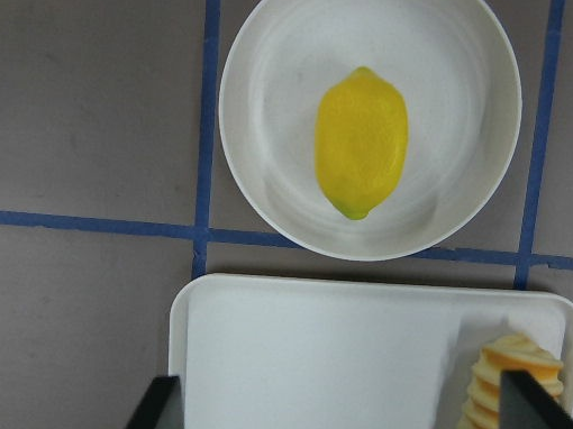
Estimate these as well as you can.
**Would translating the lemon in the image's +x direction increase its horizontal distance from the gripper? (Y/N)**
Y.

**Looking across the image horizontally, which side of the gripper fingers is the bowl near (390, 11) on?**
right

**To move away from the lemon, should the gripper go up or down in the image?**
down

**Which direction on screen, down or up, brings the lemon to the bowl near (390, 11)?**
up

